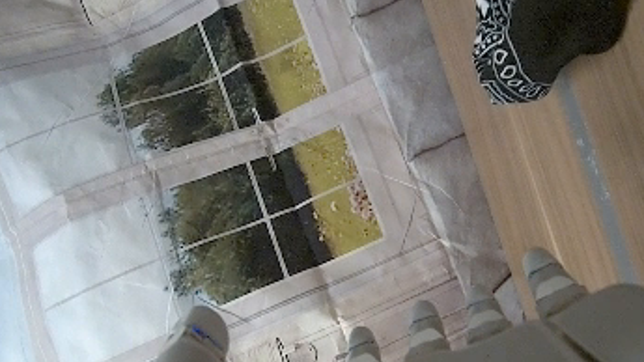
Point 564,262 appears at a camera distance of 31.9 cm.
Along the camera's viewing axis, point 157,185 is 53.5 cm out.
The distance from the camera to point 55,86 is 59.2 cm.
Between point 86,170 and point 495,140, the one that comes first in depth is point 495,140.
